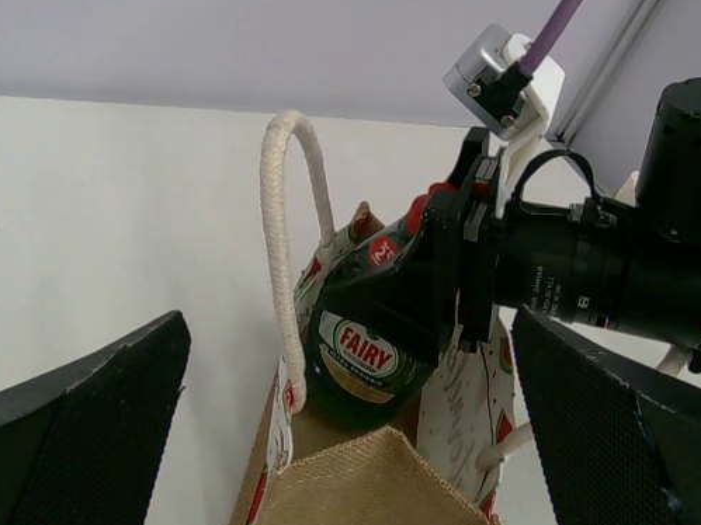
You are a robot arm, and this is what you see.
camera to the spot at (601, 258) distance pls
0.25 m
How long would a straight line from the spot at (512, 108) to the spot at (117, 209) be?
0.41 m
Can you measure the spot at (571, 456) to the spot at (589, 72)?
0.94 m
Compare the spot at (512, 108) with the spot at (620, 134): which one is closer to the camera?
The spot at (512, 108)
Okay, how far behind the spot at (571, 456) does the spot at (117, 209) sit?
0.41 m
